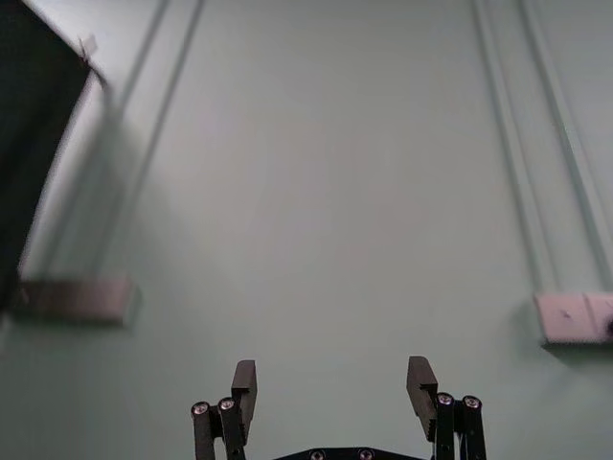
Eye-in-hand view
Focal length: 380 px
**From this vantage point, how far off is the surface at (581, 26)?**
1.061m.

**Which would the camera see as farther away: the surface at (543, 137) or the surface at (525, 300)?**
The surface at (543, 137).

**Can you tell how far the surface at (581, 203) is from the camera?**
0.810m.

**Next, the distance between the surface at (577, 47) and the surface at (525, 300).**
0.773m.

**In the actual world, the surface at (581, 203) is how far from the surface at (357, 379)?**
0.615m.

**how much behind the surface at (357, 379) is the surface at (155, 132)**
0.331m.

